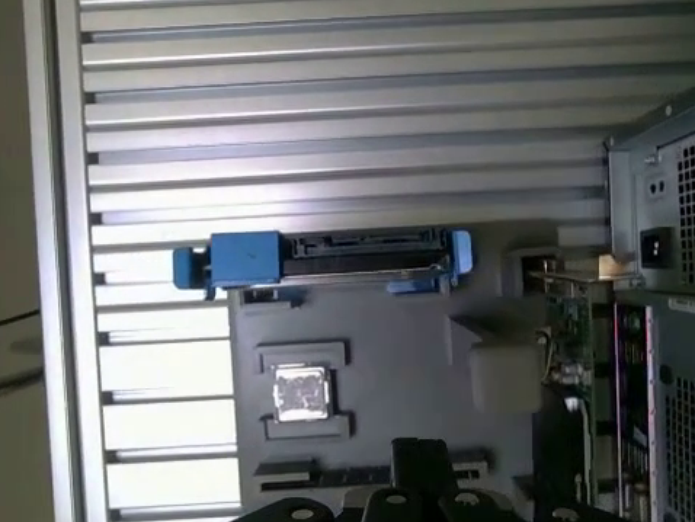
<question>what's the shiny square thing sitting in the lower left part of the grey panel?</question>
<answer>a silver processor chip</answer>
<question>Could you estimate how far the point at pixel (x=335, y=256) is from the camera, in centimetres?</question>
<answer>About 22.5 centimetres</answer>
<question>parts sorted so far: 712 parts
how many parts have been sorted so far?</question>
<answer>712 parts</answer>
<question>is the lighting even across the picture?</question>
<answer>no, the left side is overexposed</answer>
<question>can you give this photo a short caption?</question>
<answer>computer parts on a ridged metal surface</answer>
